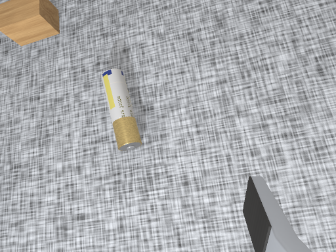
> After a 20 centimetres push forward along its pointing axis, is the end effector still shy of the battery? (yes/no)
no
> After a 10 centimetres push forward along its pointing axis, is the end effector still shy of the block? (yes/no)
yes
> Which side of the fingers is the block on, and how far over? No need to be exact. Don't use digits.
eleven centimetres to the left
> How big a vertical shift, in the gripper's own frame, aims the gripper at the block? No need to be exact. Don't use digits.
five centimetres up
